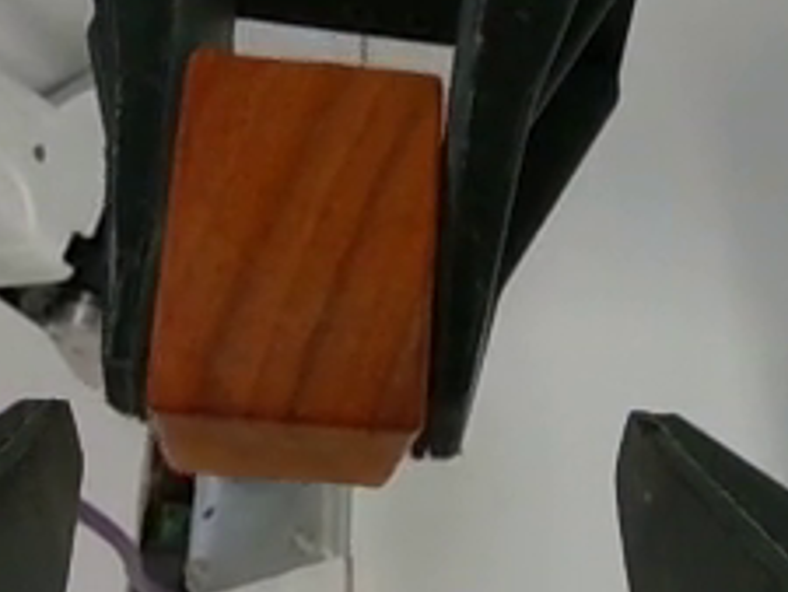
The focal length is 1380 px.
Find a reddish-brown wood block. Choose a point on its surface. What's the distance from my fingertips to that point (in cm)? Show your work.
Where the fingertips would meet: at (335, 448), depth ≈ 14.9 cm
Reddish-brown wood block: at (302, 211), depth ≈ 15.2 cm
Forward = object depth - fingertip depth = 15.2 - 14.9 = 0.3 cm
Right of the fingertips ≈ -0.4 cm
Down from the fingertips ≈ -2.6 cm
Distance = √(forward² + right² + down²) = √(0.3² + (-0.4)² + (-2.6)²) = 2.6 cm
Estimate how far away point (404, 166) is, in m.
0.154
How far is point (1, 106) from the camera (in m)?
0.509
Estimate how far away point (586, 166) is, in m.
0.618
